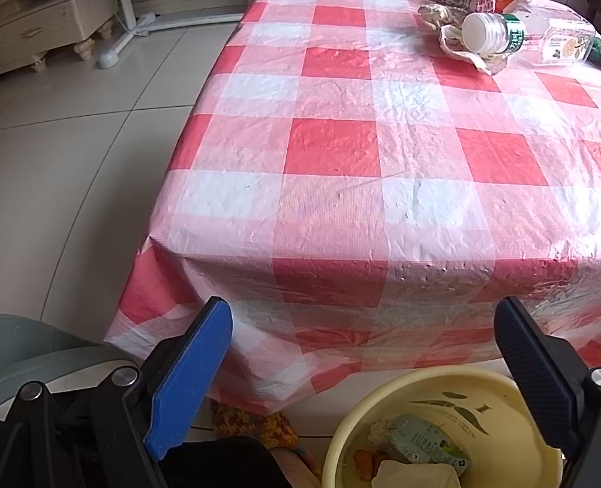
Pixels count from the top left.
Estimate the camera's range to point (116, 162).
86.1 cm

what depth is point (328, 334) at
27.6 cm

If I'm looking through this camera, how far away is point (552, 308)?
21.9 cm

